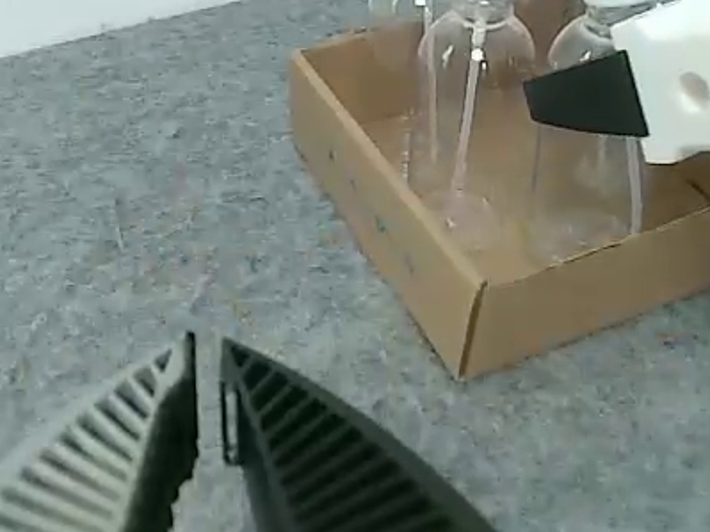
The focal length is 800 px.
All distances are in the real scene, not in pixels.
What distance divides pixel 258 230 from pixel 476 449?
13.0 cm

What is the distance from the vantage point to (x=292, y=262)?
0.321 meters

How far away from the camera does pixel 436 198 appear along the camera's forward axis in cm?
33.6

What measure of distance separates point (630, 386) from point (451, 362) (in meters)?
0.056

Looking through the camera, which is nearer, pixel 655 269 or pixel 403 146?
pixel 655 269

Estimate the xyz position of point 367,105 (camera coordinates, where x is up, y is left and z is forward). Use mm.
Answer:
(77, -6, 384)

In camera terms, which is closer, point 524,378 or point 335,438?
point 335,438

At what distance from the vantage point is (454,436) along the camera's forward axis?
0.263m

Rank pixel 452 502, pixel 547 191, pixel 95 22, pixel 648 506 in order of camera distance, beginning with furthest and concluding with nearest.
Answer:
pixel 95 22 → pixel 547 191 → pixel 648 506 → pixel 452 502

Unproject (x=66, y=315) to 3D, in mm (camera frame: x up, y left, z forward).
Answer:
(-19, 111, 302)

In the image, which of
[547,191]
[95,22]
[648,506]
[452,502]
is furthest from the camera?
[95,22]

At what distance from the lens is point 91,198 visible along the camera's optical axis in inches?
13.73

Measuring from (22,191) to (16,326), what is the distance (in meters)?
0.080

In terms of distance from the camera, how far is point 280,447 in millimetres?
108

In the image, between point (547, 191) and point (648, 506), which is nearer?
point (648, 506)

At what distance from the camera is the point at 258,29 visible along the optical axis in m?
0.460

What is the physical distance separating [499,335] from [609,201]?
78mm

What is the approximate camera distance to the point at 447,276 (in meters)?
0.263

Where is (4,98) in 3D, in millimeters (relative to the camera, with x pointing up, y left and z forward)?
(87, 183, 403)

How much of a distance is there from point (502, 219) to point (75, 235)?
18.0 centimetres

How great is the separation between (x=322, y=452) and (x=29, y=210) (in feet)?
0.913

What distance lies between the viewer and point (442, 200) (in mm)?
336

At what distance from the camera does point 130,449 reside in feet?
0.341
